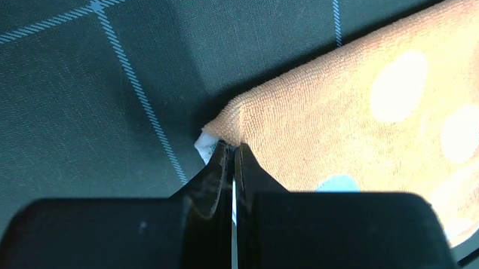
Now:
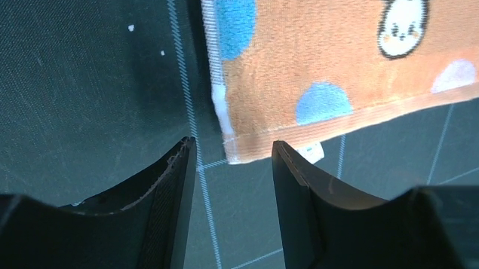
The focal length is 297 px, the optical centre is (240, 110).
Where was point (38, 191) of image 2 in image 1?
out of view
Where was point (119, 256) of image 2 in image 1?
on the gripper
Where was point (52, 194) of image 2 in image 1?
out of view
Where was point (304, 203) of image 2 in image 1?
on the gripper
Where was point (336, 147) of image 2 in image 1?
hidden
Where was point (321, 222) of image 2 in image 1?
on the gripper
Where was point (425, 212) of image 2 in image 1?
on the gripper
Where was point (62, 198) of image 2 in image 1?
out of view
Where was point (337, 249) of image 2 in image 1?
on the gripper
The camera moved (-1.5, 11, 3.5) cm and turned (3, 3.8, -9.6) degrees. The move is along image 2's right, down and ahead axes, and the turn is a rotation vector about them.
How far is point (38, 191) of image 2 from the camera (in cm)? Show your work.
Match in image 1: out of view, so can't triangulate
Depth by eye ≈ 14.9 cm
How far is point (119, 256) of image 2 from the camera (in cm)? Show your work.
Match in image 1: it moves with the camera, so can't triangulate
Depth by eye ≈ 5.7 cm
